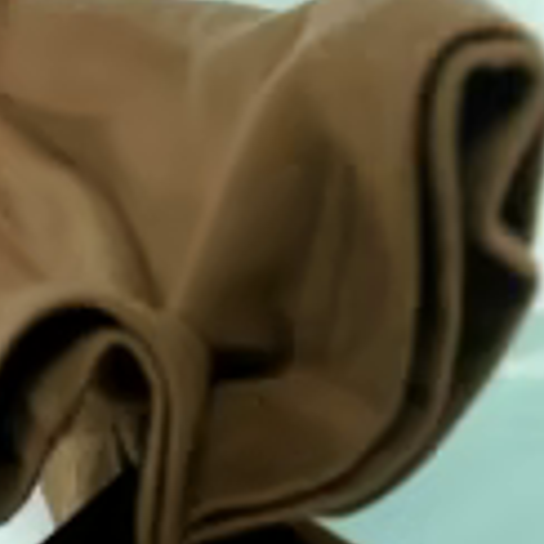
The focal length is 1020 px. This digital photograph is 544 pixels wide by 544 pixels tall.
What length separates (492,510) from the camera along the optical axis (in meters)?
0.360

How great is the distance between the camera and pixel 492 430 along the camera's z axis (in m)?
0.357

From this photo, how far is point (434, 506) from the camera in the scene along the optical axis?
1.205ft

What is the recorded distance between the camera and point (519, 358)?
0.352m
